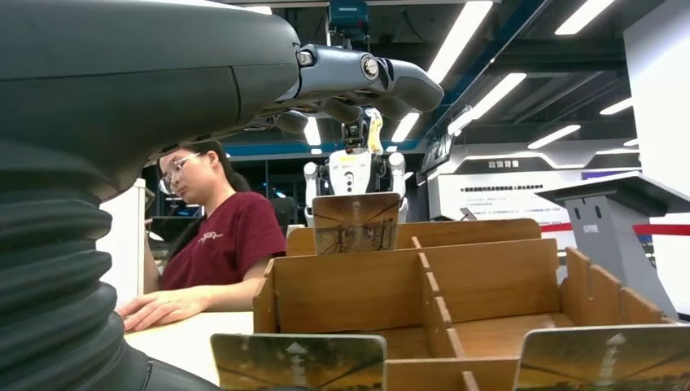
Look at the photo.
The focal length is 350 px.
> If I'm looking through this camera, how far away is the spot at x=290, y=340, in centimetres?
roughly 9.6 centimetres
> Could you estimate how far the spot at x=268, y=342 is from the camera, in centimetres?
roughly 9.7 centimetres
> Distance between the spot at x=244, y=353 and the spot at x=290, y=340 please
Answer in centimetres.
roughly 1.5 centimetres
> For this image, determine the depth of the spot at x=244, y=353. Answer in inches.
roughly 3.9 inches
